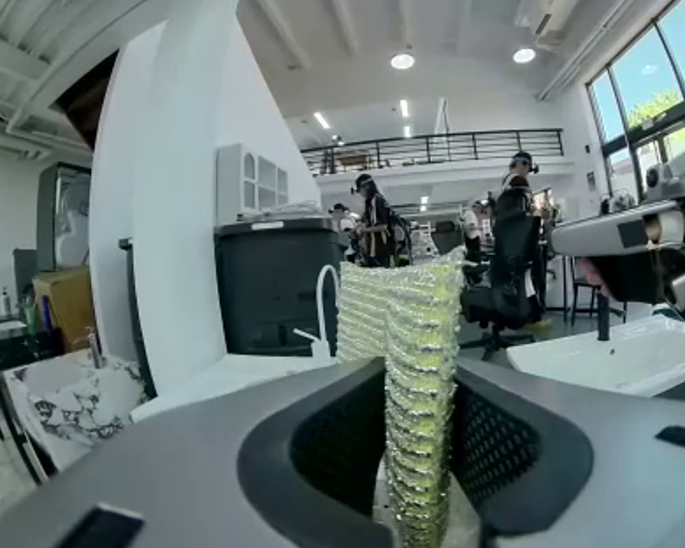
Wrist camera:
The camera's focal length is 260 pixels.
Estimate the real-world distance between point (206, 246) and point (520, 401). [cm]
113.8 cm
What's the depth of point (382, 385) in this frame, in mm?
105 mm
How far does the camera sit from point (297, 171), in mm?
3640 mm
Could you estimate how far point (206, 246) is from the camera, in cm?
103.2 cm
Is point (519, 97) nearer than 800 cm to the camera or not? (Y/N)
Y
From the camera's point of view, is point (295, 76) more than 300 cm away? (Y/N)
Y
